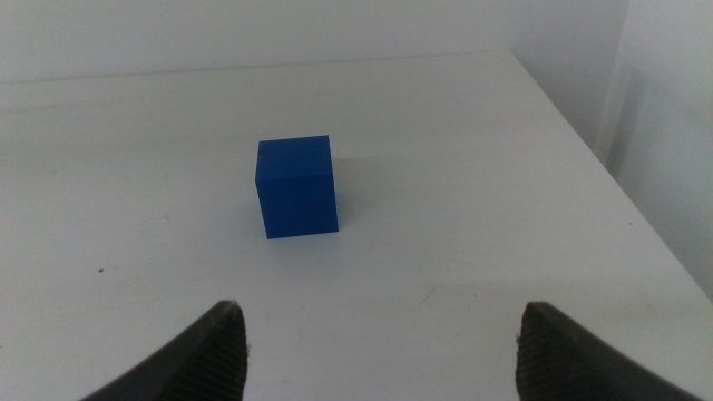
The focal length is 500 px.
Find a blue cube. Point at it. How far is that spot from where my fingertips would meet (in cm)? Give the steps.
Where the fingertips would meet: pixel (380, 338), depth ≈ 11.9 cm
Blue cube: pixel (293, 173), depth ≈ 32.7 cm
Ahead = object depth - fingertip depth = 32.7 - 11.9 = 20.8 cm
Right of the fingertips ≈ -4.3 cm
Down from the fingertips ≈ -5.1 cm
Distance = √(ahead² + right² + down²) = √(20.8² + (-4.3)² + (-5.1)²) = 21.8 cm
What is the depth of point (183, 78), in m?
0.61
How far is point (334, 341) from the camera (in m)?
0.28
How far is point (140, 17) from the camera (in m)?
0.59
